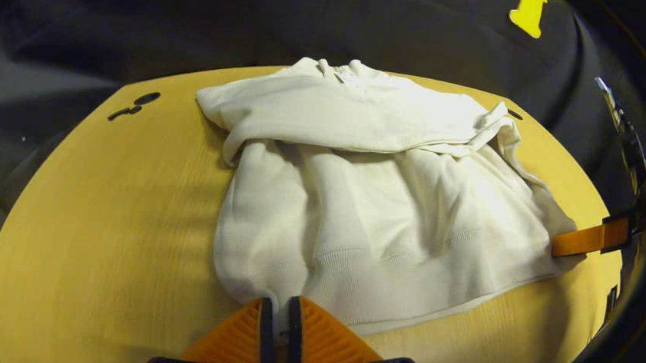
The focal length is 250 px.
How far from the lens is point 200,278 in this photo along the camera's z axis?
141 mm

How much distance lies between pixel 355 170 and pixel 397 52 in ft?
1.344

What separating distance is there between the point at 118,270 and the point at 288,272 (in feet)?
0.449

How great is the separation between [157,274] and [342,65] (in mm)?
521

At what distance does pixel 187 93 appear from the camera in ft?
1.158

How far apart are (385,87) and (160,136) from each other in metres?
0.350

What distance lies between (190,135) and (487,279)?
1.098ft

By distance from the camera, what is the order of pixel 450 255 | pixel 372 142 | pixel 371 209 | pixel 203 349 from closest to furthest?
1. pixel 203 349
2. pixel 450 255
3. pixel 371 209
4. pixel 372 142

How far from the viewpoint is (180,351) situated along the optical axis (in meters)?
0.098

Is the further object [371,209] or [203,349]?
[371,209]

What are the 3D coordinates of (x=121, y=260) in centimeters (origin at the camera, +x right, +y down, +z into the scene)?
(-15.7, 7.0, 13.7)

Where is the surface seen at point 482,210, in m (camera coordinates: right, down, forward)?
(0.137, 0.025, 0.177)

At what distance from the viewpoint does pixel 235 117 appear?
0.731 feet

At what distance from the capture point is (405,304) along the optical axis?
13.1 cm

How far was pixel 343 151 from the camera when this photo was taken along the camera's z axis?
0.773ft

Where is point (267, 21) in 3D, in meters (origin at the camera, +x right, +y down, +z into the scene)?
(-0.085, -0.337, 0.356)

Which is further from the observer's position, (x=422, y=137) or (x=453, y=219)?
(x=422, y=137)

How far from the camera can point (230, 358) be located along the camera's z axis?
0.066 metres

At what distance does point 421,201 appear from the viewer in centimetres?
20.0

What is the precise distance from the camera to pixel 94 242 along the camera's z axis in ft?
0.463

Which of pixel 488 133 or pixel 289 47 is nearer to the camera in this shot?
pixel 488 133

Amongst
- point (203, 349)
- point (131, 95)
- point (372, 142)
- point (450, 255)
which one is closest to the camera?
point (203, 349)

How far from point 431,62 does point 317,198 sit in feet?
1.681
